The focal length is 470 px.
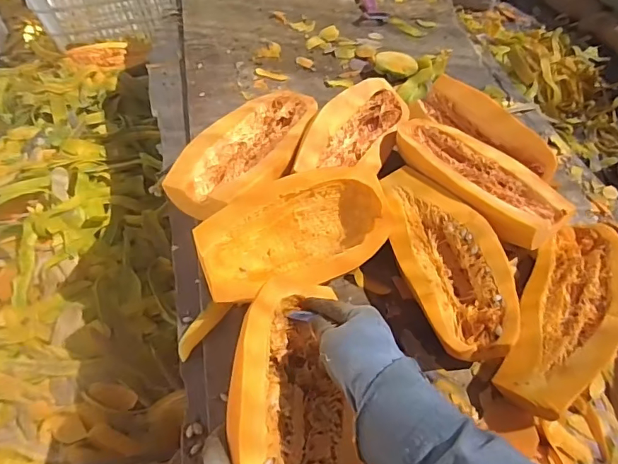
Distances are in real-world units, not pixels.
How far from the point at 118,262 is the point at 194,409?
0.40 meters

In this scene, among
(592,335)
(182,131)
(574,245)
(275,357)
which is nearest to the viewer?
(275,357)

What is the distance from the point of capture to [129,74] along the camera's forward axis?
109.5 centimetres

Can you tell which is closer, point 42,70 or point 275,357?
point 275,357

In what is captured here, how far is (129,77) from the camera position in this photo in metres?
1.09

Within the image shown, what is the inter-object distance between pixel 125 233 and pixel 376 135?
0.47m

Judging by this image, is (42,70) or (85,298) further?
(42,70)

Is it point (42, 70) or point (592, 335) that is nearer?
point (592, 335)

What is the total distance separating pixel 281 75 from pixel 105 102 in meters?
0.45

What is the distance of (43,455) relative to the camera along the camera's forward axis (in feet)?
2.25

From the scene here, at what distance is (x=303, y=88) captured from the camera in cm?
81.9

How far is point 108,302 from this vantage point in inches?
31.10

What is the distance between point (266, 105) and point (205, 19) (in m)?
0.36

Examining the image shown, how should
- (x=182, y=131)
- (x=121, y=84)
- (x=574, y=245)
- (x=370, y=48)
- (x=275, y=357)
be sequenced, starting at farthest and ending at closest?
(x=121, y=84)
(x=370, y=48)
(x=182, y=131)
(x=574, y=245)
(x=275, y=357)

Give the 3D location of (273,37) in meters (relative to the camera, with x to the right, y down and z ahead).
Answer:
(-0.070, -0.384, 0.921)

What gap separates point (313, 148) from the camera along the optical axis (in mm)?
630

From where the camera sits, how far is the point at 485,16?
148.6 cm

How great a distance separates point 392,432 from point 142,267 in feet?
1.99

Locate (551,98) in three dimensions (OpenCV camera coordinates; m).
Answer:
(0.630, -0.347, 1.172)

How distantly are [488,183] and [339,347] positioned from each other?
0.38 m

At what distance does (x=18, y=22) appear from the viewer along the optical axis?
135.5cm

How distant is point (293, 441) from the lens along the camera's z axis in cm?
42.2

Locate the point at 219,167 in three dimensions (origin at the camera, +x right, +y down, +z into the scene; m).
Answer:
(-0.119, -0.086, 0.631)
